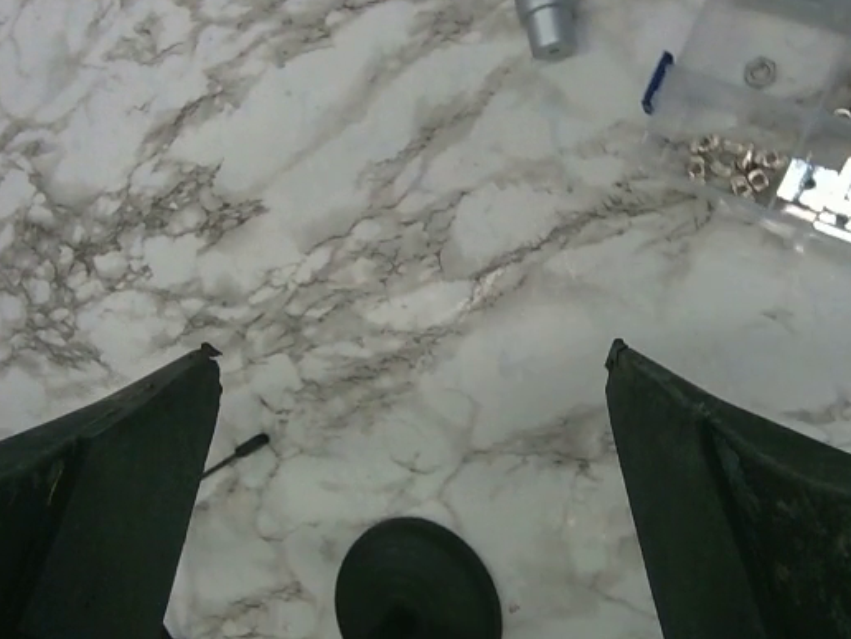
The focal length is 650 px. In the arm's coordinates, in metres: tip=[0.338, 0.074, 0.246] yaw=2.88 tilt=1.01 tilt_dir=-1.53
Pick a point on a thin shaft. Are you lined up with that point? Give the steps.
Thin shaft: pixel (394, 629)
Where the gripper would land if lowered vertically: (609, 339)
Offset right in the picture ≈ -0.120 m
Offset up in the picture ≈ -0.165 m
Picture right, in the arm's axes = (cos(yaw), sin(yaw)) = (cos(2.88), sin(2.88)) = (-0.966, 0.259)
Picture up, in the arm's axes = (-sin(yaw), cos(yaw)) = (-0.259, -0.966)
Move = offset right * picture right + offset up * picture up = -0.120 * (-0.966, 0.259) + (-0.165) * (-0.259, -0.966) = (0.159, 0.128) m
Goal = tip + move = (0.338, 0.074) + (0.159, 0.128) = (0.497, 0.202) m
Length of the move = sqrt(0.159^2 + 0.128^2) = 0.204 m
Lined up (within 0.02 m)? 0.204 >= 0.02, so no
